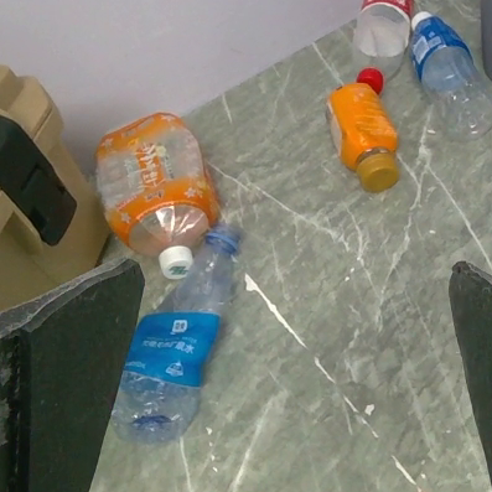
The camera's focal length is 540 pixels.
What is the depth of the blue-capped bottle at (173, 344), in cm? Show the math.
Actual size ≈ 18.7 cm
Edges: (144, 441), (208, 232)
Size in pixels = √((208 - 144)² + (441 - 232)²) = 219 px
Distance from the camera = focal length × actual size / size in pixels = 540 × 18.7 / 219 = 46.1 cm
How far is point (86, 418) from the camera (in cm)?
11.4
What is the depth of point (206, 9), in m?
0.644
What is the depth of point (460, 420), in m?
0.394
